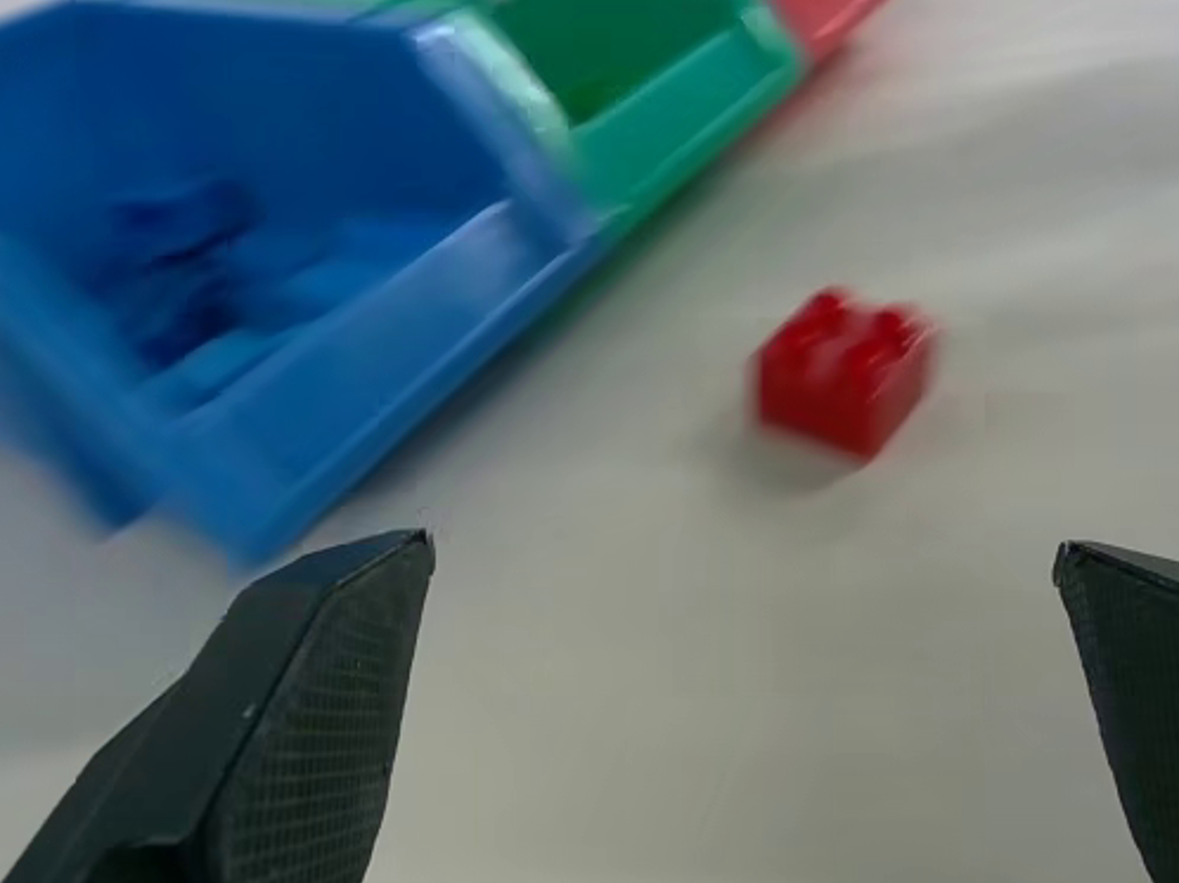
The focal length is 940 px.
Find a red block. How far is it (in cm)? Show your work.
Pixel: (841, 375)
Endpoints: (769, 341), (920, 397)
Span in pixels = sqrt((920 - 769)^2 + (397 - 341)^2) = 161 px
Actual span ≈ 3.8 cm
Depth = focal length * actual span / span in pixels = 940 * 3.8 / 161 = 22.2 cm
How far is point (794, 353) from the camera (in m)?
0.212
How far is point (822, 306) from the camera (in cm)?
22.1
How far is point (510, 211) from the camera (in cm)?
21.7
